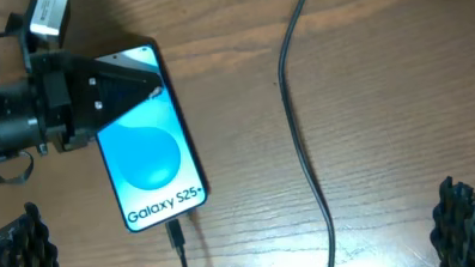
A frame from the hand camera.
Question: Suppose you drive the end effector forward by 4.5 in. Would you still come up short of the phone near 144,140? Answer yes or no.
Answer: yes

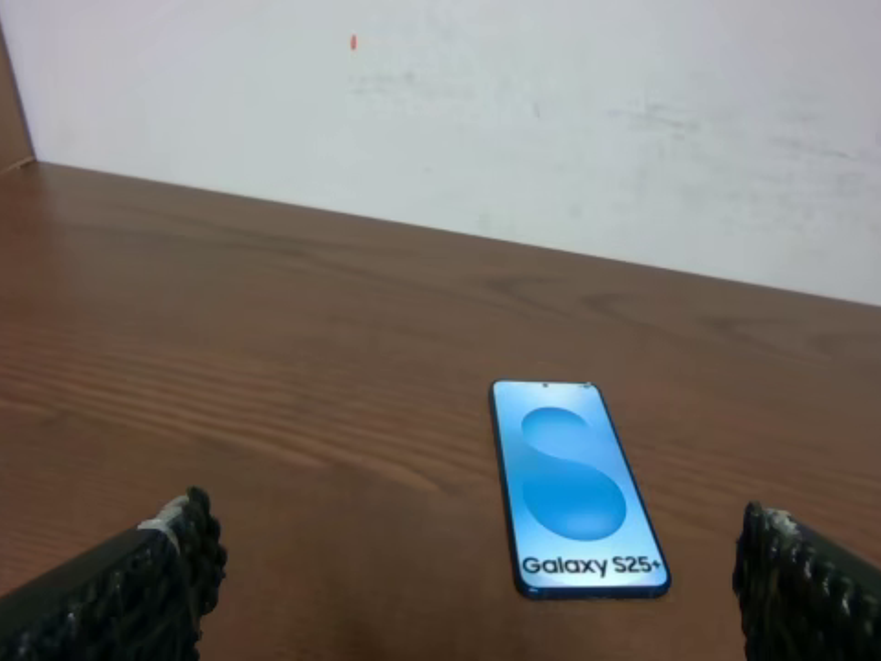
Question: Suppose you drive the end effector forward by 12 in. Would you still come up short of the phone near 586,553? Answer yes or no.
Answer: no

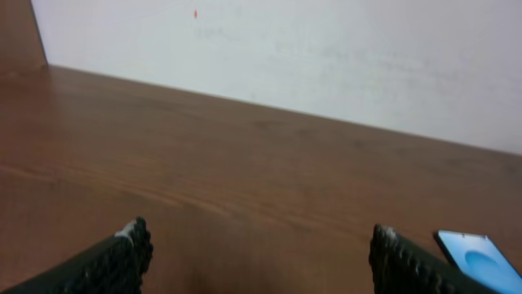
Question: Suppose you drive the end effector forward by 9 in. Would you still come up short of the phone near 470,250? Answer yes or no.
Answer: no

